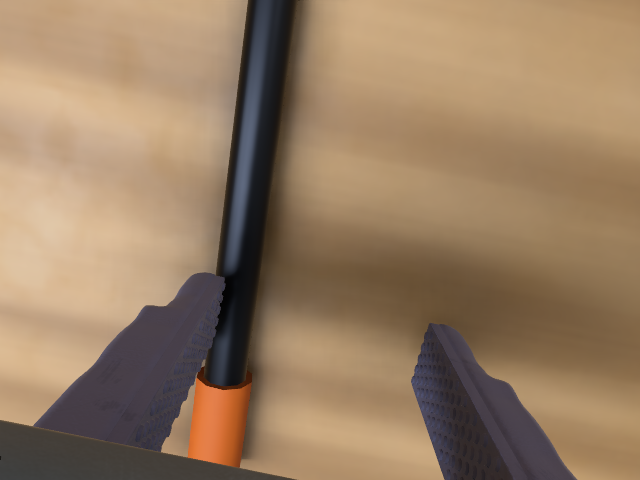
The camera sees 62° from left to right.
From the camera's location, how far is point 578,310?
0.199 metres

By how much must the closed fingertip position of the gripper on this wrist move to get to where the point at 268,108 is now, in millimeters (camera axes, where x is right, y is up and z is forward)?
(-17, 73, -13)

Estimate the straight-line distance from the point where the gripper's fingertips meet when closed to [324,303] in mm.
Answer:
18

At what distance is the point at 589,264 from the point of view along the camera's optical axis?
195 mm

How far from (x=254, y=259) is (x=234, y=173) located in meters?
0.030

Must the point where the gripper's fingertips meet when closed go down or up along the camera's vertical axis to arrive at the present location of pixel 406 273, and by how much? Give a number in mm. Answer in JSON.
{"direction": "up", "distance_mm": 19}

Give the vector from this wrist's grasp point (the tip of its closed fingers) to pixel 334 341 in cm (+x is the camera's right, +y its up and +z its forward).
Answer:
(0.5, -0.7, 2.0)

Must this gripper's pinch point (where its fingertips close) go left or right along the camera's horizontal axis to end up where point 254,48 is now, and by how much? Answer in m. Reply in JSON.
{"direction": "left", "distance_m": 0.020}

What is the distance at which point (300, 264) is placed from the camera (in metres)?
0.196

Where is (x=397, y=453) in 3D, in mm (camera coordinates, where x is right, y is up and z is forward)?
(31, -86, 214)

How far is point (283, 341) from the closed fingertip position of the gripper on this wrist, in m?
0.026

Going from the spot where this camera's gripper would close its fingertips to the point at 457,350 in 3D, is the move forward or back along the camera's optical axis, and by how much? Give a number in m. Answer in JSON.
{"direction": "back", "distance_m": 0.022}

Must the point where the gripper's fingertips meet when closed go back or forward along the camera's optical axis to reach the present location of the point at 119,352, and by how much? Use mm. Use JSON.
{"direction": "back", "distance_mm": 69}

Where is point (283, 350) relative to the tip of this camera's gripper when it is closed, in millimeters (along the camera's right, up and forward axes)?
(-14, -11, 21)

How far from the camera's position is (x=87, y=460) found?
0.215 feet

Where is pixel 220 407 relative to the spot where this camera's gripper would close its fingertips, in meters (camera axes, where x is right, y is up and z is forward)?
(-0.035, -0.028, 0.006)

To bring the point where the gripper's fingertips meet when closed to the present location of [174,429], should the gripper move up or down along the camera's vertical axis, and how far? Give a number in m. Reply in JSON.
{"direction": "down", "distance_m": 0.044}

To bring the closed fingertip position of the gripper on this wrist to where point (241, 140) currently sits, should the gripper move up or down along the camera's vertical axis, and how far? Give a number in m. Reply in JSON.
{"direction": "up", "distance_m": 0.064}

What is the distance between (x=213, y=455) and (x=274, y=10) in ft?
0.504
